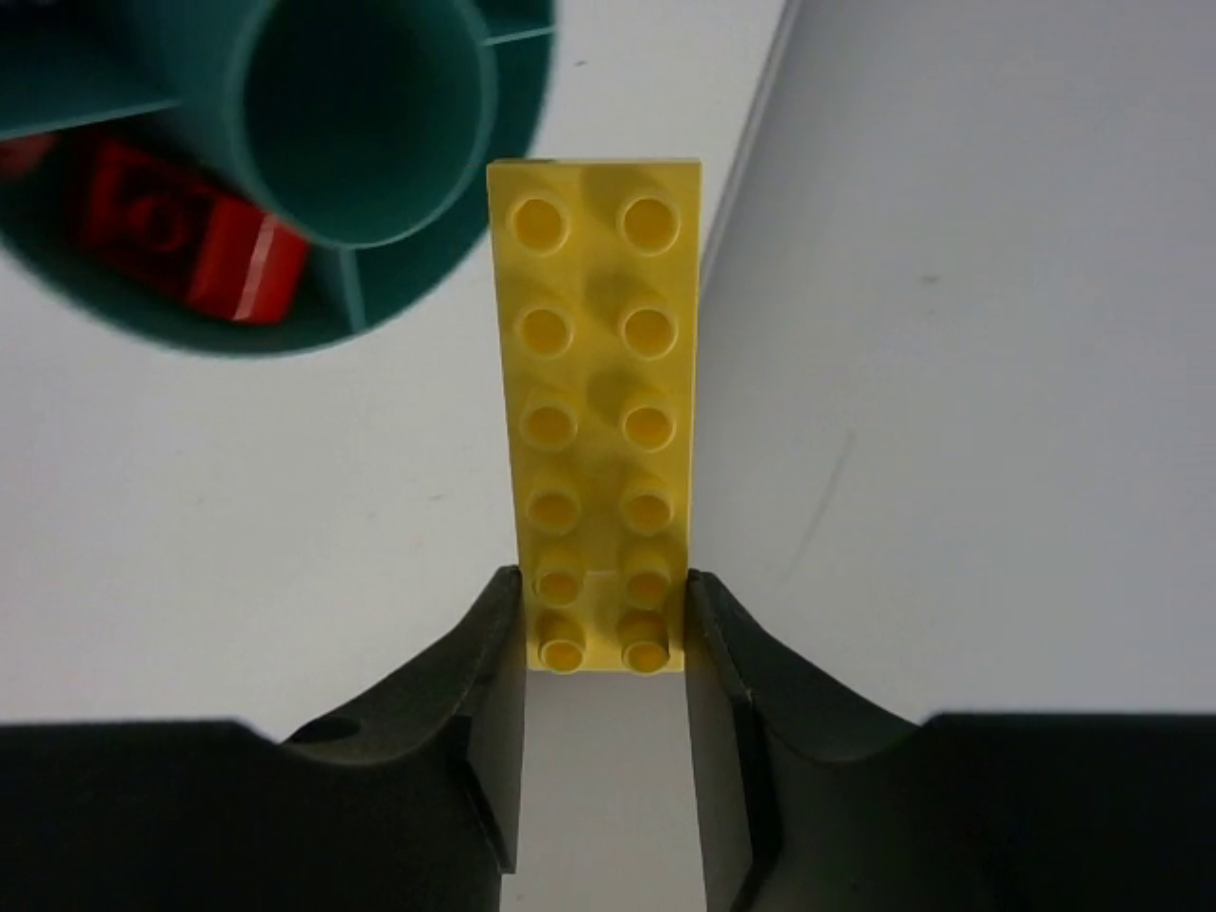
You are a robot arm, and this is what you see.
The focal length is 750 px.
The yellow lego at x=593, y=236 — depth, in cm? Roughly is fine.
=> 11 centimetres.
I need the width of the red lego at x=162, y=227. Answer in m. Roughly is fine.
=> 0.03 metres.
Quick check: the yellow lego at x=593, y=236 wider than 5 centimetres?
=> No.
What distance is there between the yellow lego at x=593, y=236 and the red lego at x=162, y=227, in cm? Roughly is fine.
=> 14 centimetres.
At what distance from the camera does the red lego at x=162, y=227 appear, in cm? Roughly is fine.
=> 19 centimetres.
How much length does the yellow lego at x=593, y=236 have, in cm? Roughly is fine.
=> 8 centimetres.
